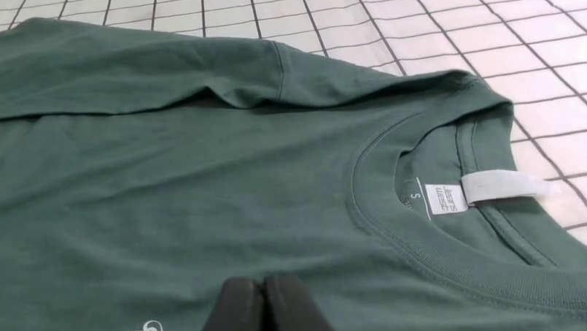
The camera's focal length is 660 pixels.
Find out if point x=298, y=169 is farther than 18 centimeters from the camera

yes

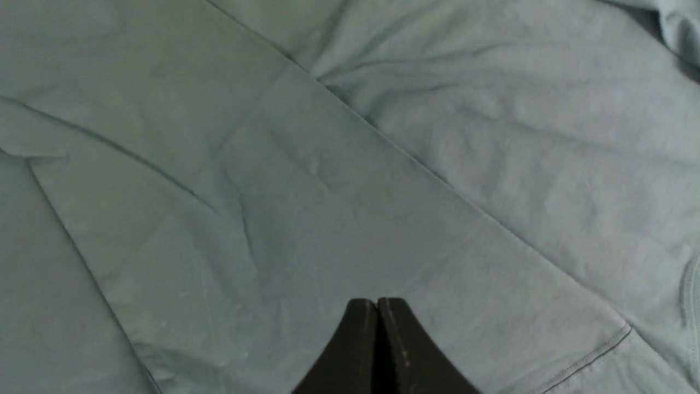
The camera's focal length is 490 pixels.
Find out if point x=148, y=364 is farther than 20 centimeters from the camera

yes

